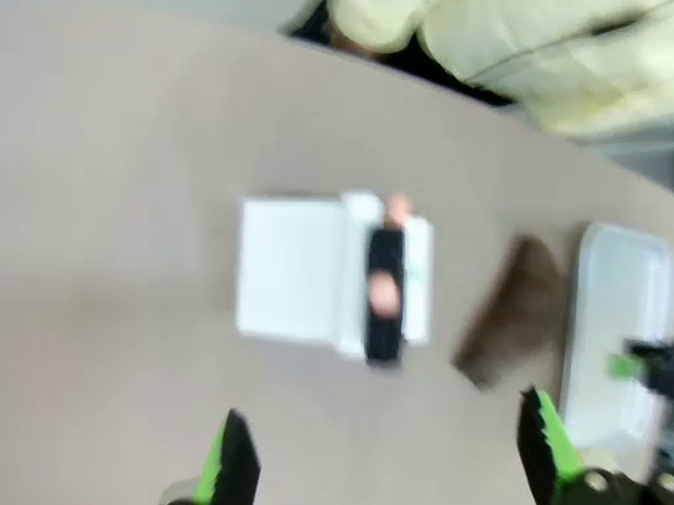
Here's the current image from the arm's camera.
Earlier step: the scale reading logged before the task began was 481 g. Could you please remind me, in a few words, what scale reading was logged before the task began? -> It was 481 g.
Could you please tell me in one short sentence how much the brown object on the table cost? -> I can't tell its price from the photo.
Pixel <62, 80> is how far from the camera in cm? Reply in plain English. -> From the viewpoint of this photo, pixel <62, 80> is 30.3 cm away.
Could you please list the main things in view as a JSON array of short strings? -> ["table", "white boxy object", "dark elongated object", "brown object", "white tray", "black and green gripper fingers", "cream-coloured clothing"]
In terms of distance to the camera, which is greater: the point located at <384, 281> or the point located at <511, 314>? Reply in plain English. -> Checking the point located at <384, 281> against the point located at <511, 314>, the farther from the camera turns out to be the point located at <511, 314>.
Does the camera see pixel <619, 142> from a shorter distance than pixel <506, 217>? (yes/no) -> no
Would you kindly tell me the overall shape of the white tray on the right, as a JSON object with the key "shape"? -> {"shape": "rectangular with rounded corners"}
